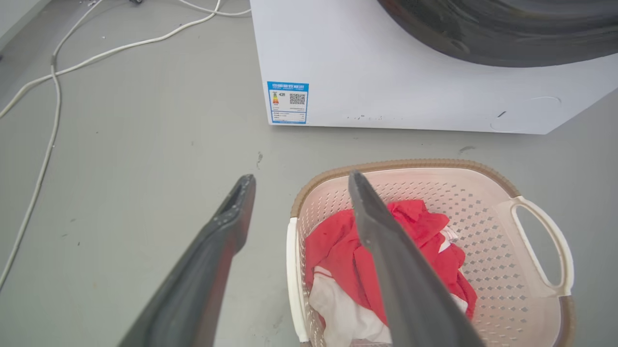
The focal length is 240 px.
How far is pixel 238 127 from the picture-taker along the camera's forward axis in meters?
0.54

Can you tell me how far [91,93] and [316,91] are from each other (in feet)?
1.98

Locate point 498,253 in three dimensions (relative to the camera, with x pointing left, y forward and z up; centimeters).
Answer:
(-27.0, 32.4, -12.6)

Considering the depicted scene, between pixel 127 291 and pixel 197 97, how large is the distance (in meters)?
0.43

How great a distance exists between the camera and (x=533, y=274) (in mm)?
274

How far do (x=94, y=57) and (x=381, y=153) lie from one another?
83.3 centimetres

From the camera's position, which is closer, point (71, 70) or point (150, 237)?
point (150, 237)

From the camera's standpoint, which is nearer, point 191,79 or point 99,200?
point 99,200

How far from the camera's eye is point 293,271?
0.755 ft

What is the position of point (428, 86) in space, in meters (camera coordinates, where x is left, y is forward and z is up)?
(-0.202, 0.390, 0.132)

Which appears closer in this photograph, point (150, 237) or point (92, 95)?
point (150, 237)

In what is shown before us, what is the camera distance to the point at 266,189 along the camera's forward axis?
1.521 feet

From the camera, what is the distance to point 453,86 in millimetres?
387

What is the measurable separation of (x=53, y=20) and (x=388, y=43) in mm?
1101

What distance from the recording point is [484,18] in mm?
247

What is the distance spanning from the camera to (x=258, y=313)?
0.36 metres

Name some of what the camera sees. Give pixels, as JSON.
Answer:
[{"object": "white cable", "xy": [59, 97]}]

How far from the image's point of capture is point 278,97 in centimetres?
42.2
